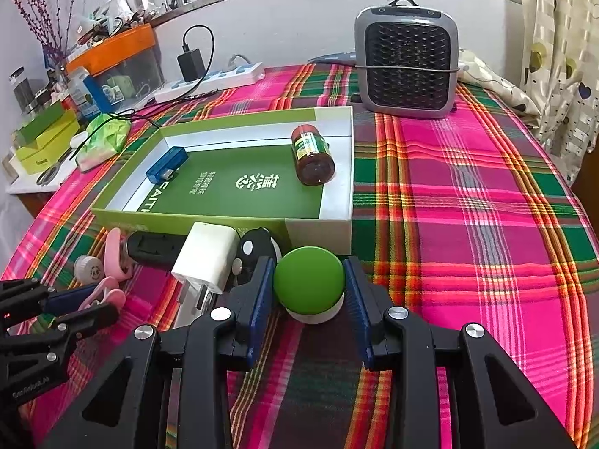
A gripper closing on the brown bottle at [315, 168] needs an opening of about 2.7 centimetres.
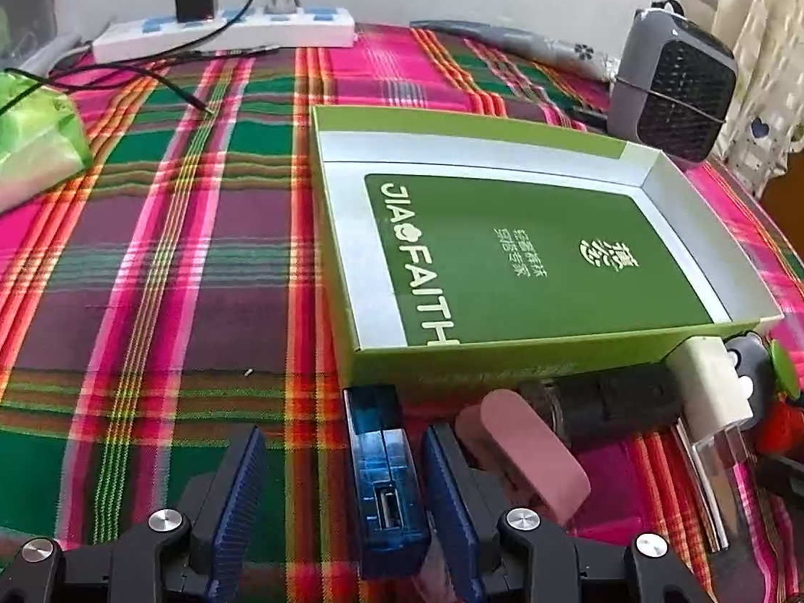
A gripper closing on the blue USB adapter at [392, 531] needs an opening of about 1.6 centimetres.
